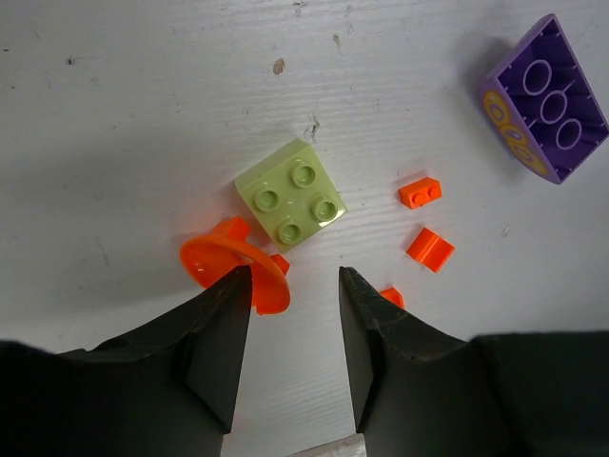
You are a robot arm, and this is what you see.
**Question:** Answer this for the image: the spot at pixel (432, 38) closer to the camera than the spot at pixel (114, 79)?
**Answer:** No

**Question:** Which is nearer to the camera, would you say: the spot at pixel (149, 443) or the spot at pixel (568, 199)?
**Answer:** spot at pixel (149, 443)

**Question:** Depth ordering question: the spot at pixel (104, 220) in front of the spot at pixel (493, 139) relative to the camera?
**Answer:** Yes

